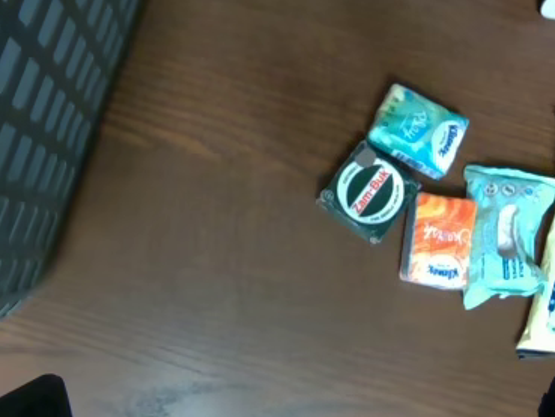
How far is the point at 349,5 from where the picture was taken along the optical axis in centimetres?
45.0

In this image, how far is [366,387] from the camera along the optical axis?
40.6 cm

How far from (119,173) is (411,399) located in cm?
31.5

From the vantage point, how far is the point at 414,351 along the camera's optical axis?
1.348 feet

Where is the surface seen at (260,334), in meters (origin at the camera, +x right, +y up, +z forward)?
(-0.014, -0.107, 0.409)

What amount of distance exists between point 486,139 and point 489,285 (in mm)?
136

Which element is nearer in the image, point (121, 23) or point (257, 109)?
point (121, 23)

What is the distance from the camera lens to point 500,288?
0.386m

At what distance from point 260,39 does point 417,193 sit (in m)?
0.194

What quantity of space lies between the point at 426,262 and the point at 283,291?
12.1cm

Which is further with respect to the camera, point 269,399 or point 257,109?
point 257,109

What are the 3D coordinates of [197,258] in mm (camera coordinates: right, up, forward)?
(-67, -42, 416)

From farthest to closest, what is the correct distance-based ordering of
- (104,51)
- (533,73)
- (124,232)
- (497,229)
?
(533,73) > (124,232) > (497,229) > (104,51)

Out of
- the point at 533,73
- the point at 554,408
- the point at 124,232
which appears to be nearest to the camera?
the point at 554,408

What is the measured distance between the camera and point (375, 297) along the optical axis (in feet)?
1.365

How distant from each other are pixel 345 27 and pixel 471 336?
0.975 ft

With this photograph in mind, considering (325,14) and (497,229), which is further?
(325,14)

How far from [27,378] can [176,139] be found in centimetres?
23.2

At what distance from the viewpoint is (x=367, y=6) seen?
45.1cm

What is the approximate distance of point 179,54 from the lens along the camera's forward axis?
440 mm

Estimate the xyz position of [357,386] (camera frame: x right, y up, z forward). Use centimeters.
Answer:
(6.8, -15.1, 40.6)

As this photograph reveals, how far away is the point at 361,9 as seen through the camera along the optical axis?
0.450 m

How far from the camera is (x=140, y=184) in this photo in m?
0.423
